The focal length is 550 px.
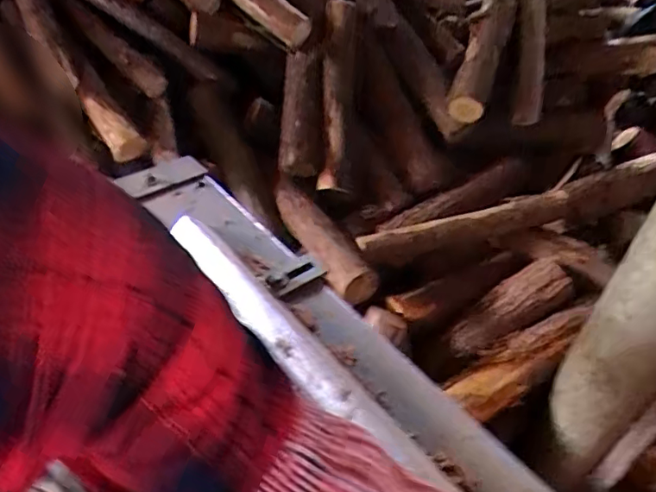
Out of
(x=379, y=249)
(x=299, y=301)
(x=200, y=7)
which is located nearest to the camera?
(x=299, y=301)

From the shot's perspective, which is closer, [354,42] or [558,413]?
[558,413]

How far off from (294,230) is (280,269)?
0.69 metres

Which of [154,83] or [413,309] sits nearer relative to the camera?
[413,309]

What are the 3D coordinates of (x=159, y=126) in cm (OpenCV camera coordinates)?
(-43.8, -31.0, 141.8)

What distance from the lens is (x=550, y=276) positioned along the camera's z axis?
4.064 feet

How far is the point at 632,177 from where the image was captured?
1515mm

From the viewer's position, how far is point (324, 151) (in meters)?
1.43

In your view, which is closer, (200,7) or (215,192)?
(215,192)

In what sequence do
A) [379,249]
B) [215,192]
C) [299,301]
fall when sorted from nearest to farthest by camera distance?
[299,301] < [215,192] < [379,249]

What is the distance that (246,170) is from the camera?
144.1cm

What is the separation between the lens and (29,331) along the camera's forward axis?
0.18m

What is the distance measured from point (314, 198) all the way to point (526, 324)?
0.63 meters

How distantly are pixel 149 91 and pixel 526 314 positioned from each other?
1.12m

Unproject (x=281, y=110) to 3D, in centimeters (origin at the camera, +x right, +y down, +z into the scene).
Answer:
(-13.4, -39.3, 158.9)

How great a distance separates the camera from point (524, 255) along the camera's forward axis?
4.214 feet

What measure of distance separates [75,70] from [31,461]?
144.1cm

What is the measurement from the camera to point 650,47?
1.51 m

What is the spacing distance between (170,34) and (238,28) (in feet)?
0.70

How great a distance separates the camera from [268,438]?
0.787 feet

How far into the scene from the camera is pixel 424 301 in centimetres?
129.9

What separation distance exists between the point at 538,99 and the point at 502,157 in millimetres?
210

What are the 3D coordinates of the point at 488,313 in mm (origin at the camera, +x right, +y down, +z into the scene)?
(366, 155, 1247)
